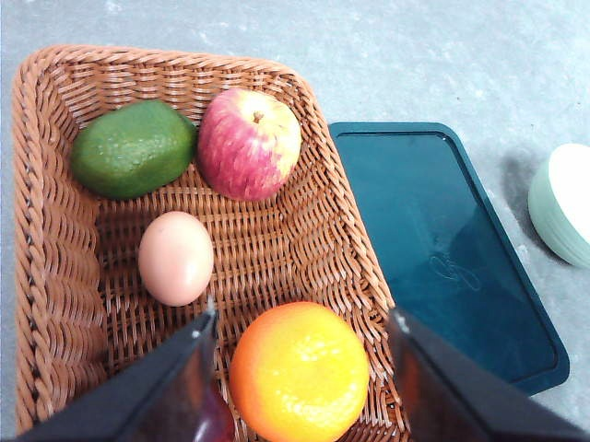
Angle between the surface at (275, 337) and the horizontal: 26 degrees
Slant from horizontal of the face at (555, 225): 82 degrees
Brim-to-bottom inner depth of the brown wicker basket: 54mm
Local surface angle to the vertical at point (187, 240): 81 degrees
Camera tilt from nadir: 34 degrees
